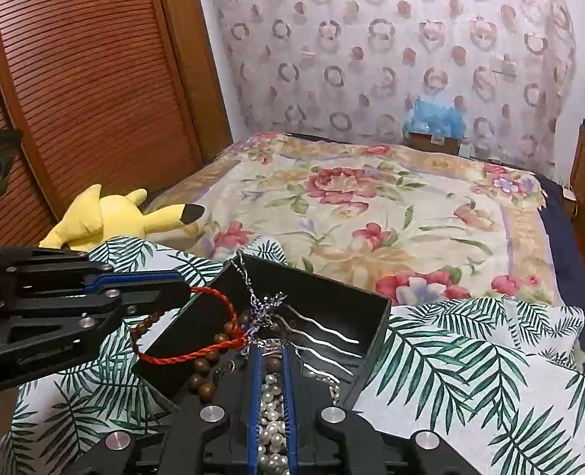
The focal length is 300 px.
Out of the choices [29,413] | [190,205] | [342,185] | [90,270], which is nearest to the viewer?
[90,270]

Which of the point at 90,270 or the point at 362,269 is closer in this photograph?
the point at 90,270

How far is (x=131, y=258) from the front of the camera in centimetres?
36.4

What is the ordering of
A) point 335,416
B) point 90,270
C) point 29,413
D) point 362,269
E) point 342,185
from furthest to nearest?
point 342,185 > point 362,269 > point 29,413 > point 90,270 > point 335,416

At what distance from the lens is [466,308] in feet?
1.57

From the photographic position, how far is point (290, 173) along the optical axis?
3.798 feet

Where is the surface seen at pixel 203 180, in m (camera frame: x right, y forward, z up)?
(-0.331, 1.098, 0.223)

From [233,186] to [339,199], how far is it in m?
0.38

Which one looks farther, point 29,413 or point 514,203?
point 514,203

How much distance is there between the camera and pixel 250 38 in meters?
1.76

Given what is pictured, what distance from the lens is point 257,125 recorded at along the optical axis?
219.3 centimetres

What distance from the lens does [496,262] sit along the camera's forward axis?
644mm

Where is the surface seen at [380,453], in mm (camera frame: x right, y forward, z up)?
(23, 58, -52)

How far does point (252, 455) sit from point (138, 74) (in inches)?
49.59

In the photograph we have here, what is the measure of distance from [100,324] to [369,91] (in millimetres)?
1951

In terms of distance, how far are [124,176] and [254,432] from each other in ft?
3.75

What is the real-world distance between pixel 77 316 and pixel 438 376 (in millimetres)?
233

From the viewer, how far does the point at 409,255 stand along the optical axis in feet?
2.29

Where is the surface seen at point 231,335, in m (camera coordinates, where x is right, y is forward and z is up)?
(-0.046, 0.219, -0.074)

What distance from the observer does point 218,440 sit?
64mm

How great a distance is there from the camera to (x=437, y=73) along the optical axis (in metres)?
1.46

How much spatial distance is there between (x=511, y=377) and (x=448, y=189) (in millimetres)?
898

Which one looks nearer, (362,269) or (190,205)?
(362,269)
